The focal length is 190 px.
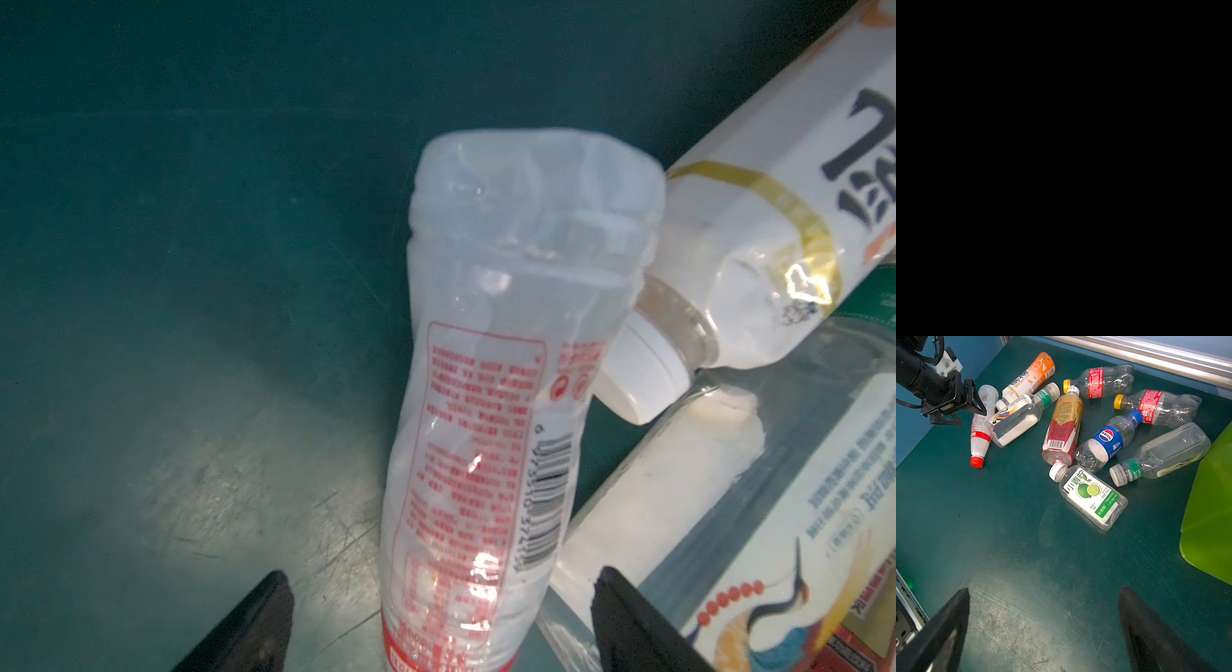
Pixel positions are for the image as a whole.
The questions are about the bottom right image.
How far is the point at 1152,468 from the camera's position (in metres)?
0.371

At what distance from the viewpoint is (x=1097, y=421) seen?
0.461 meters

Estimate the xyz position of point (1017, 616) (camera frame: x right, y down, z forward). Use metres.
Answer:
(-0.089, 0.195, 0.356)

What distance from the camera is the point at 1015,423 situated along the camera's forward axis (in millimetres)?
429

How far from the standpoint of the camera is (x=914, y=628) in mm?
364

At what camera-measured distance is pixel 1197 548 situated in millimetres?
315

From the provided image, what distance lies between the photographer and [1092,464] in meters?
0.378

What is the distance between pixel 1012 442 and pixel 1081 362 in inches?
11.61

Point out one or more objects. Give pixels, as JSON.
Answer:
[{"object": "clear square bottle", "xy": [1174, 450]}]

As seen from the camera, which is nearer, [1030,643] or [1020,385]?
[1030,643]

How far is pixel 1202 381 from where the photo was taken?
0.419 m

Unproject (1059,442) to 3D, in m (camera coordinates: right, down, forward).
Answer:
(-0.010, -0.118, 0.377)

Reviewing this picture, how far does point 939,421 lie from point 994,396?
0.566 feet

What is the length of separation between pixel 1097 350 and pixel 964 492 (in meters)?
0.497

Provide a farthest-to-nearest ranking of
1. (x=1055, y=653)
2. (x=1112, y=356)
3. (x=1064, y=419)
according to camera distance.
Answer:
(x=1112, y=356), (x=1064, y=419), (x=1055, y=653)

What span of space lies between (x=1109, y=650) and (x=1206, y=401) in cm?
49.8

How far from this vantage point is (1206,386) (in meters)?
0.429
